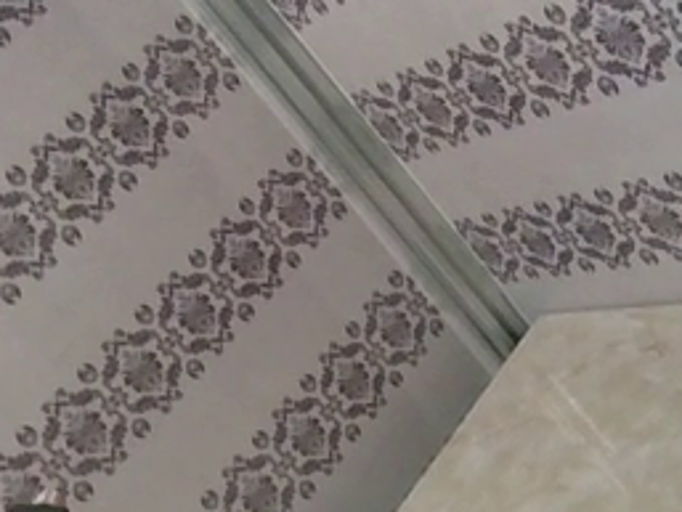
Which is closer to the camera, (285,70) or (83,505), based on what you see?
(83,505)

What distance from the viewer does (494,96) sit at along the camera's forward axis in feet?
2.366

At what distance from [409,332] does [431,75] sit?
0.757 feet

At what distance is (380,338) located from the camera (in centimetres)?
86.0

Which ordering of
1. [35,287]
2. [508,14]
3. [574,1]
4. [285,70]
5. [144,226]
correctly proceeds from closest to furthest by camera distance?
1. [574,1]
2. [508,14]
3. [35,287]
4. [144,226]
5. [285,70]

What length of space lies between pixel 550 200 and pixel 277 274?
0.213 m

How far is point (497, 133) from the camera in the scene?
747 mm

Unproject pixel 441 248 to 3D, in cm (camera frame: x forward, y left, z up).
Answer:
(87.0, -8.2, 0.7)

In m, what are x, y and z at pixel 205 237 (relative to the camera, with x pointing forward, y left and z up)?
(0.786, 0.103, 0.014)

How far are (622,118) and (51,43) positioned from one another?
39.3cm

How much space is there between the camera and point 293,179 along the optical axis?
2.722ft

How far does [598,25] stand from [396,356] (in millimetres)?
344

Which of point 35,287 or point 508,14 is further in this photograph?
point 35,287

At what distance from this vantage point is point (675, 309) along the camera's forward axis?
750 millimetres

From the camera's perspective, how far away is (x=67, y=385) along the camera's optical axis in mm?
719

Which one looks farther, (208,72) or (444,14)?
(208,72)

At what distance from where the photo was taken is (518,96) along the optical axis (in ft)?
2.318

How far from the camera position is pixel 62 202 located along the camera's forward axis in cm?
72.9

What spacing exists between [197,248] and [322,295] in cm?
11.3

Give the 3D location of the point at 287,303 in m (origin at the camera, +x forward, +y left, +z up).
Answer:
(0.817, 0.042, -0.037)

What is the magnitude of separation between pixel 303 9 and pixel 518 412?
13.28 inches

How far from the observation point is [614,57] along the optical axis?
63.2cm

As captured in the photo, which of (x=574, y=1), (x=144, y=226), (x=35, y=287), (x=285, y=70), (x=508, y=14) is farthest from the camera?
(x=285, y=70)
